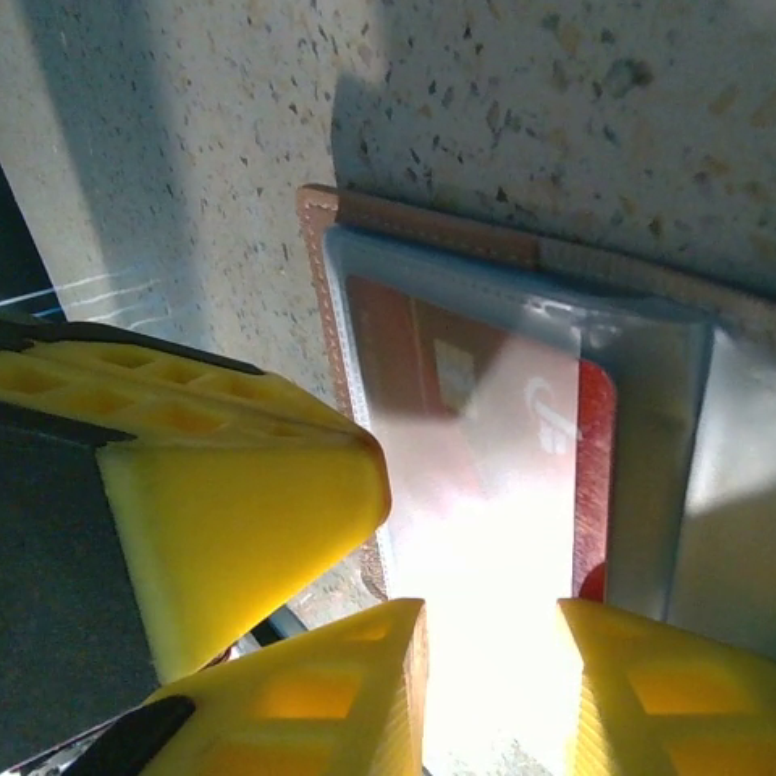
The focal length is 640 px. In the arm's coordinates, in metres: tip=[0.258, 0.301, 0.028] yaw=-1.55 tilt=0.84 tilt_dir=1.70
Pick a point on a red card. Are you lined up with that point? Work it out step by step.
Red card: pixel (595, 435)
Where the gripper would land, going straight down: (547, 586)
Error right in the image ≈ 0.008 m
Error up in the image ≈ 0.034 m
Image right, in the arm's axes = (cos(yaw), sin(yaw)) = (cos(-1.55), sin(-1.55)) = (0.021, -1.000)
Image up, in the arm's axes = (-sin(yaw), cos(yaw)) = (1.000, 0.021)
Move = error right * image right + error up * image up = 0.008 * (0.021, -1.000) + 0.034 * (1.000, 0.021) = (0.034, -0.007) m
Target = tip + move = (0.258, 0.301) + (0.034, -0.007) = (0.292, 0.294) m
Distance to move = sqrt(0.034^2 + (-0.007)^2) = 0.035 m
Lined up (within 0.02 m)? 0.035 >= 0.02, so no
